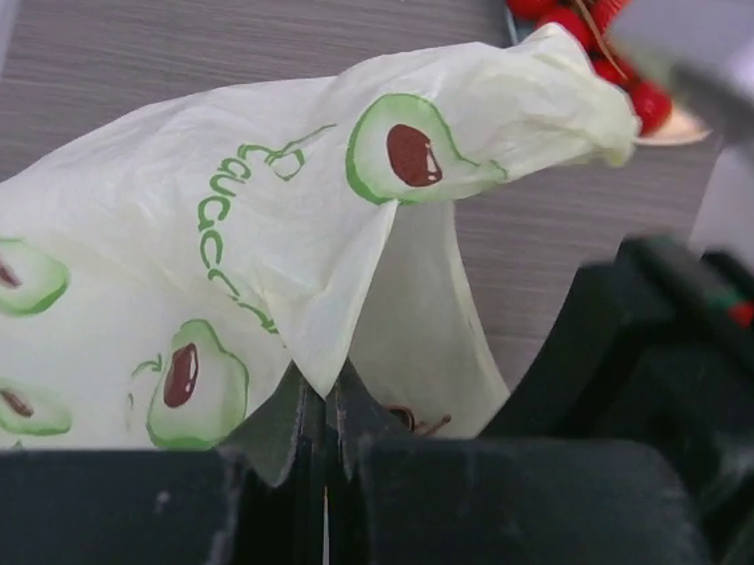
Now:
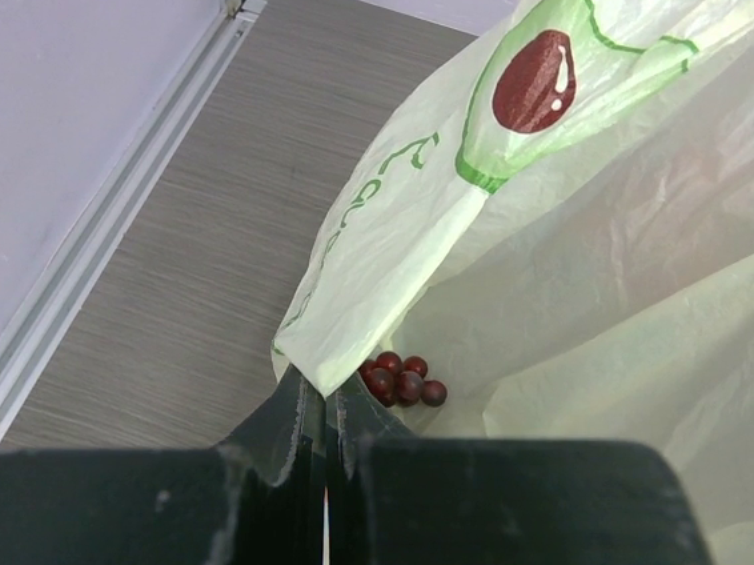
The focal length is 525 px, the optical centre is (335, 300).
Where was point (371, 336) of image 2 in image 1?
moved
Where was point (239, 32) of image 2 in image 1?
out of view
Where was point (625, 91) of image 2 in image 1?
moved
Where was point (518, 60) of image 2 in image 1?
moved
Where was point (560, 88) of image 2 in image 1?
moved
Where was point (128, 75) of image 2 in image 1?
out of view
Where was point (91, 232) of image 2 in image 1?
out of view
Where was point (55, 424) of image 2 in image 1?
out of view
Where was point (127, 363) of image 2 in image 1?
hidden
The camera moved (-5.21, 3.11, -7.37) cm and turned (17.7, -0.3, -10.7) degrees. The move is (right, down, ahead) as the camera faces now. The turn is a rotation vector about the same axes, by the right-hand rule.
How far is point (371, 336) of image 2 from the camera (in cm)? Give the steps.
Match in image 1: it moved, so can't triangulate
Depth by eye ≈ 11.1 cm
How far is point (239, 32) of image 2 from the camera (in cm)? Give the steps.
Match in image 1: out of view, so can't triangulate
Depth by eye ≈ 62.3 cm
